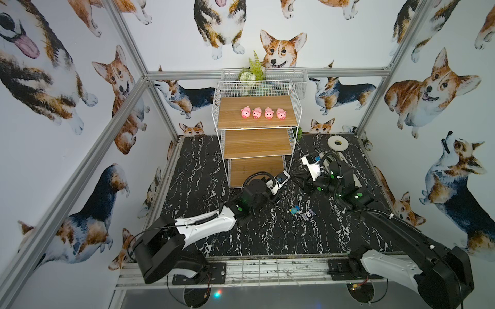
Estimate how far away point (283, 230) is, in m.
0.86
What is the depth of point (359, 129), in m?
1.23
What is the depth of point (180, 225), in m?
0.47
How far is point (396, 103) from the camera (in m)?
0.95
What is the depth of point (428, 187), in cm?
77.5
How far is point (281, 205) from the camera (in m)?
0.93
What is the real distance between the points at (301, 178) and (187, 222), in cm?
40.8
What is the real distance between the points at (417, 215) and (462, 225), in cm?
18.8
